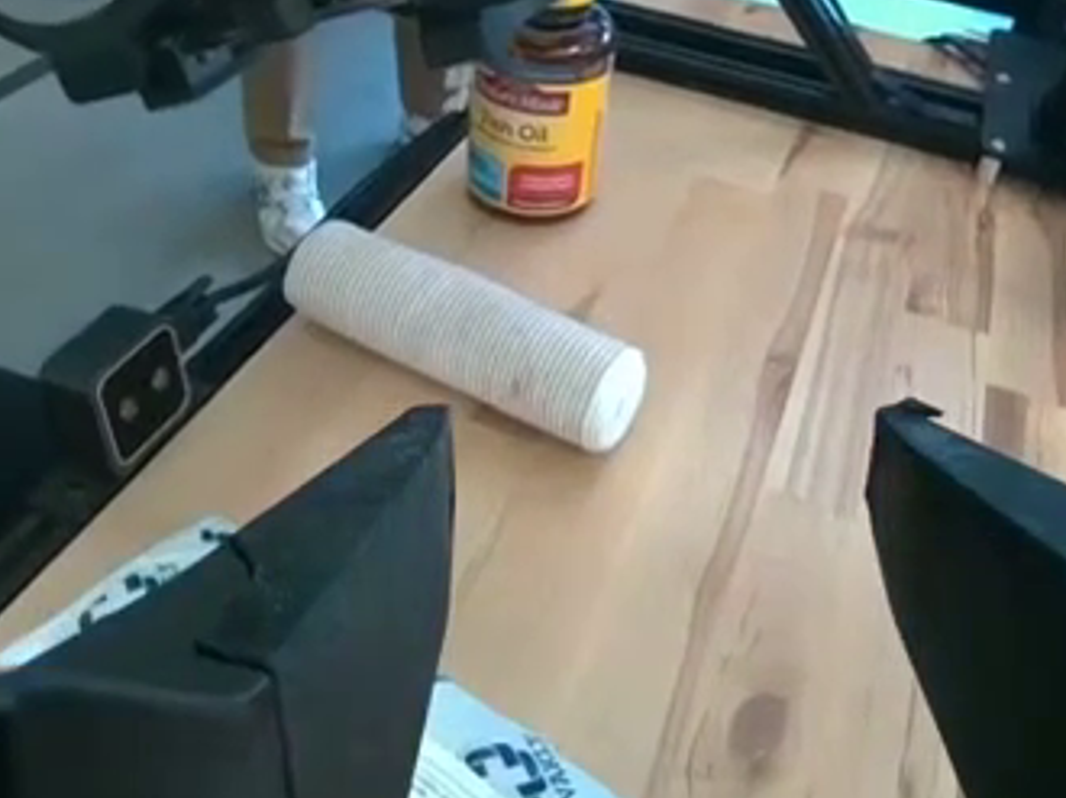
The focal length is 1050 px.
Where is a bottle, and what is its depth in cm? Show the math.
Position in the image: (541, 101)
Endpoints: (477, 74), (605, 92)
Span in the image = √((605 − 477)² + (92 − 74)²) = 129 px
Real span ≈ 6.6 cm
Depth = focal length × real span ÷ span in the image = 1050 × 6.6 ÷ 129 = 53.7 cm
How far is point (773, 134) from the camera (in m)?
0.679
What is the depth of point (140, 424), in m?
0.393
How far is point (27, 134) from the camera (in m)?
2.109
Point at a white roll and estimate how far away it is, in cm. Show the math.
Position in the image: (398, 298)
Endpoints: (296, 255), (634, 410)
Span in the image = √((634 − 296)² + (410 − 255)²) = 372 px
Real span ≈ 16.5 cm
Depth = focal length × real span ÷ span in the image = 1050 × 16.5 ÷ 372 = 46.6 cm
